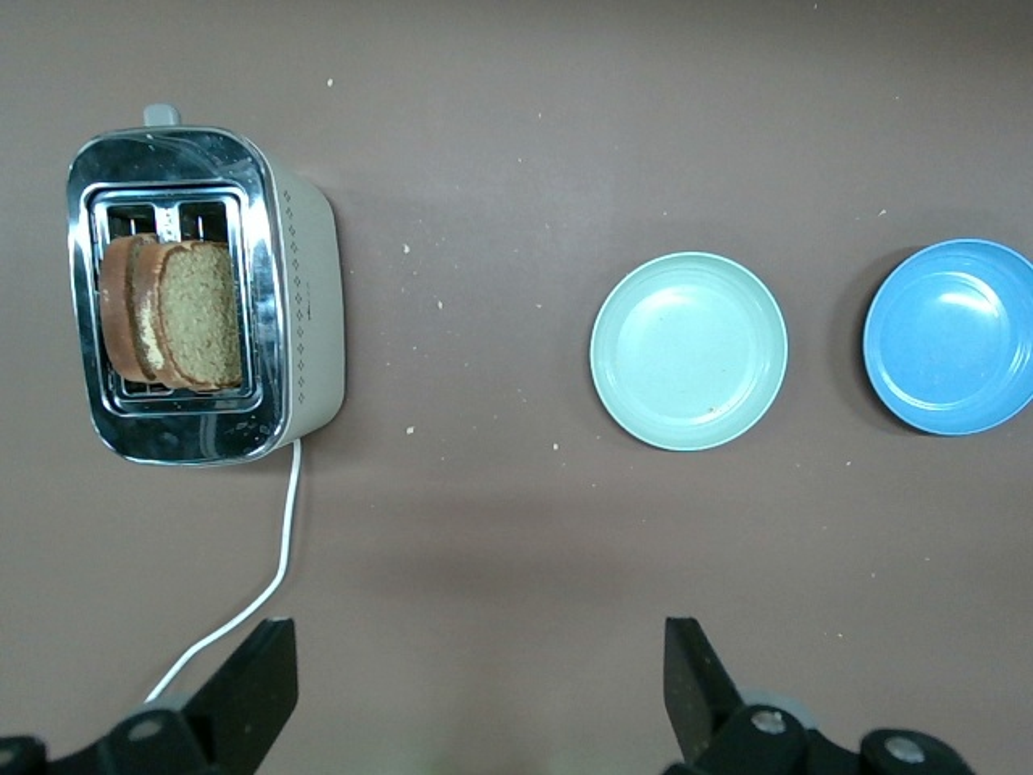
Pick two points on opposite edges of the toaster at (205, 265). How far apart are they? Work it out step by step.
Physical size ~ 24.6 cm
Edges: (196, 127), (218, 463)
Apparent size = sqrt((218 - 196)**2 + (463 - 127)**2) = 337 px
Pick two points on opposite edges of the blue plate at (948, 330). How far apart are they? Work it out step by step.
Physical size ~ 19.5 cm
Edges: (948, 242), (948, 435)
Apparent size = 435 - 242 = 193 px
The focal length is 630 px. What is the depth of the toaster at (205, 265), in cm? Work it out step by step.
Distance from the camera = focal length * physical size / apparent size = 630 * 24.6 / 337 = 46.0 cm
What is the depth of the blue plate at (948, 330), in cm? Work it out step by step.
Distance from the camera = focal length * physical size / apparent size = 630 * 19.5 / 193 = 63.7 cm
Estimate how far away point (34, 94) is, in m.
0.61
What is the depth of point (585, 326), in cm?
64.4
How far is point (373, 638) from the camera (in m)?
0.68
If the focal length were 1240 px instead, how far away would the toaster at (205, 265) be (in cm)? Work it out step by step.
Distance from the camera = focal length * physical size / apparent size = 1240 * 24.6 / 337 = 90.5 cm
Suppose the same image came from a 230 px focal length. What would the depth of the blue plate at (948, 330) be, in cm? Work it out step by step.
Distance from the camera = focal length * physical size / apparent size = 230 * 19.5 / 193 = 23.2 cm
